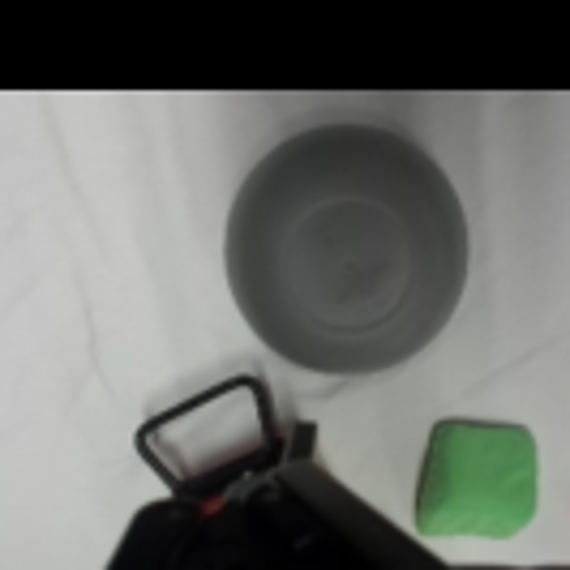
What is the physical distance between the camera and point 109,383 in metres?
0.408

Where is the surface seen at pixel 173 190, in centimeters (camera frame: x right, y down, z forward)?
(-7.5, -6.3, 38.7)

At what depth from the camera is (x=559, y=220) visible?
36.1cm

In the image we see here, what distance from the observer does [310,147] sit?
1.135 ft

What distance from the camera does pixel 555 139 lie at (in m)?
0.355

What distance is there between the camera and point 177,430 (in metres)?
0.406

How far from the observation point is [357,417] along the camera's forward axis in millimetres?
392

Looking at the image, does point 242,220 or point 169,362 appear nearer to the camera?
point 242,220

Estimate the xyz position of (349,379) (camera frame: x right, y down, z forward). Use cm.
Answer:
(4.9, 7.2, 38.9)

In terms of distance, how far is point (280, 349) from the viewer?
353 mm

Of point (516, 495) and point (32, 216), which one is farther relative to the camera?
point (32, 216)

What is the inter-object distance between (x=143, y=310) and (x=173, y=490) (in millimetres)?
134

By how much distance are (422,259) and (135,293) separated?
0.688ft

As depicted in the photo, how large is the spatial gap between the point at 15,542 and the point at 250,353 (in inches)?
10.15

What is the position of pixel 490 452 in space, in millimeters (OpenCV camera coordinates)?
(153, 124, 359)

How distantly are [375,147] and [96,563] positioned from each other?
397 mm

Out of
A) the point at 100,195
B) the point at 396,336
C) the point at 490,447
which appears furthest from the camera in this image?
the point at 100,195

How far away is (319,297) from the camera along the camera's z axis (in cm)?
32.1

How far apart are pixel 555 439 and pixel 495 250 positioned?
6.31 inches

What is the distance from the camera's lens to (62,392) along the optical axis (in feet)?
1.355

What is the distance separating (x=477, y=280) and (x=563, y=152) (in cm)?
10.4

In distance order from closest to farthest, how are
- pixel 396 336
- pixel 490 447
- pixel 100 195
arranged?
pixel 396 336 < pixel 490 447 < pixel 100 195

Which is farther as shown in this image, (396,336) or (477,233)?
(477,233)
